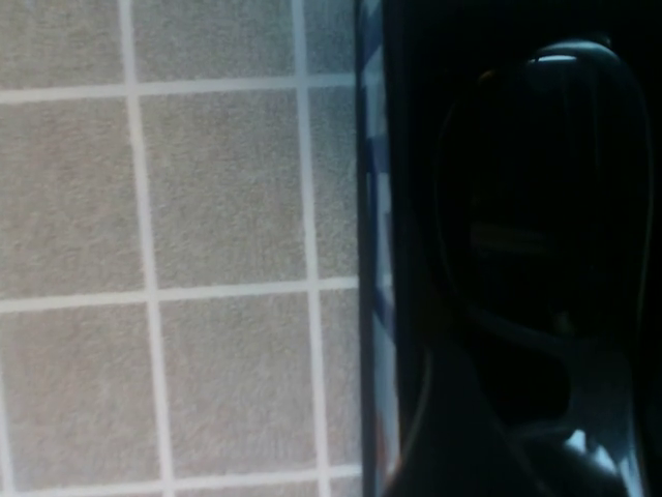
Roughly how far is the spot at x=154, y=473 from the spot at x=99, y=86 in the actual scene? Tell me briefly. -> 0.10 metres or so.
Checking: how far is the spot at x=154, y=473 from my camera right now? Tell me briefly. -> 0.16 metres.
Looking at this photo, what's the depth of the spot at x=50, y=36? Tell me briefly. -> 0.14 metres, roughly.
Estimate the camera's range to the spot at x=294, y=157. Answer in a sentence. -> The spot at x=294, y=157 sits about 0.15 metres away.
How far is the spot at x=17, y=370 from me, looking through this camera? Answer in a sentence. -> It's roughly 0.15 metres from the lens.
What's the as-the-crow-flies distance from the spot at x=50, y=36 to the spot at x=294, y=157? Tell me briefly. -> 0.06 metres
